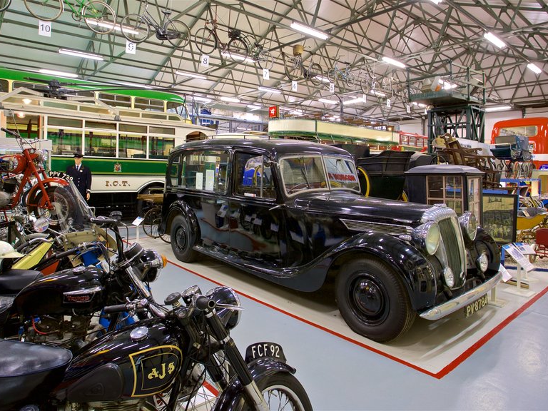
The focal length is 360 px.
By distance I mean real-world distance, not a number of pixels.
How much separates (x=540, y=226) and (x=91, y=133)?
8375 mm

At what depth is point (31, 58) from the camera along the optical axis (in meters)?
12.5

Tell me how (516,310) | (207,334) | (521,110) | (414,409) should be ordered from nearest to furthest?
(207,334) → (414,409) → (516,310) → (521,110)

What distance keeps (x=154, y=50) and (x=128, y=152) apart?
757cm

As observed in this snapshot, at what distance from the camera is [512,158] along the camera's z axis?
9.15 meters

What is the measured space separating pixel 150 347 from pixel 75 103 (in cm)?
757

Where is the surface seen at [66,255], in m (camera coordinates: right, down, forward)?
(-1.48, 0.35, 2.43)

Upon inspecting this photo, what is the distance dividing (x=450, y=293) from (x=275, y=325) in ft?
4.57

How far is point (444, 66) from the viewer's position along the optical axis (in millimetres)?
16303

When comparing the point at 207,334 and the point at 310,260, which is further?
the point at 310,260

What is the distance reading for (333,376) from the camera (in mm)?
2385

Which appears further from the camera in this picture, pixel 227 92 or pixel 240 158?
pixel 227 92

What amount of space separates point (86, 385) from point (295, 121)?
856 cm

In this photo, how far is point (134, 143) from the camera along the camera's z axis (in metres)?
7.82

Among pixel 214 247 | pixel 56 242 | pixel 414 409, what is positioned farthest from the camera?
pixel 214 247

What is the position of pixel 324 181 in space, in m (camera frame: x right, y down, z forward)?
(0.53, -0.26, 3.89)

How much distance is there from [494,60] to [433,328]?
19635 millimetres

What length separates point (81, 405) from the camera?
1.23 m

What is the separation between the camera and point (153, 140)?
26.6ft

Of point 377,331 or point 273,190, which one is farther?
point 273,190

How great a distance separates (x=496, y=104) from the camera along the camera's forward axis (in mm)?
20609

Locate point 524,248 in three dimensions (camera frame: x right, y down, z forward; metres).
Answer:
(2.83, 0.49, 4.33)

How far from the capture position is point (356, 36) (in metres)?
15.1
